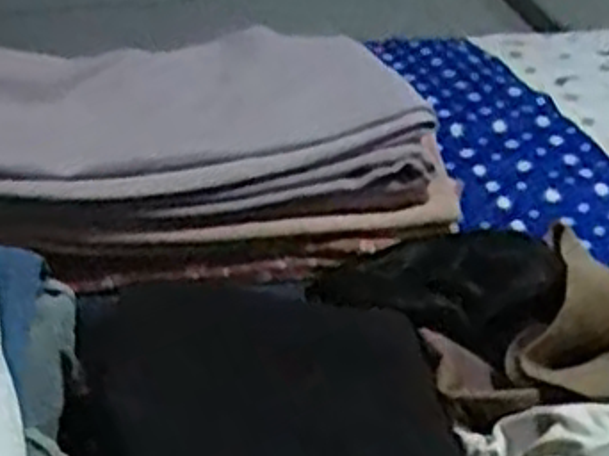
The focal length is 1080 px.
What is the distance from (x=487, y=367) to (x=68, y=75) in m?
0.41

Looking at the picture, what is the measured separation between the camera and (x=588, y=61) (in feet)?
4.74

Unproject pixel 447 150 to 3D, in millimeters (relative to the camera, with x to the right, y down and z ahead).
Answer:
(153, -83, 1178)

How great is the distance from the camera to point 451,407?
72.4 cm

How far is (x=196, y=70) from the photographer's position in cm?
98.1

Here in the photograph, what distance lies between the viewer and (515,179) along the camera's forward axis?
3.790 ft

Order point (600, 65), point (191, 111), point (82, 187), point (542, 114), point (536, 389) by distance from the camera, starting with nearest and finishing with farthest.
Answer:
point (536, 389) < point (82, 187) < point (191, 111) < point (542, 114) < point (600, 65)

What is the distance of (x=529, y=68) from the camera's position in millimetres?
1400

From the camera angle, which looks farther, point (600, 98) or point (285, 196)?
point (600, 98)

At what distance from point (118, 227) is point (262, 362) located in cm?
25.0

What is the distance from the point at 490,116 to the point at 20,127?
0.58 m

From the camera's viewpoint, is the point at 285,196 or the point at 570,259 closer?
the point at 570,259

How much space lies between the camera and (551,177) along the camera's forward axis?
1.15 metres

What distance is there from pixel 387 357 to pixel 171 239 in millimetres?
234

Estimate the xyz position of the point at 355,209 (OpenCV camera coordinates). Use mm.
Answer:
(42, -16, 913)

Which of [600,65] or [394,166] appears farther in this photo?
[600,65]

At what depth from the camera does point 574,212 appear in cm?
109.4

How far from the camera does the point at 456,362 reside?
77.5cm

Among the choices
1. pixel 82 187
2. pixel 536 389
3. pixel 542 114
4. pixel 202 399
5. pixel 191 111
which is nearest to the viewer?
pixel 202 399

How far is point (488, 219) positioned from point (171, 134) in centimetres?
31.7

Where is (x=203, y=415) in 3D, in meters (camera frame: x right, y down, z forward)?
(-0.059, 0.111, 0.636)

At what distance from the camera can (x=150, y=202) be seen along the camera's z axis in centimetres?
86.3

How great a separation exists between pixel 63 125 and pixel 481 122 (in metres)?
0.53
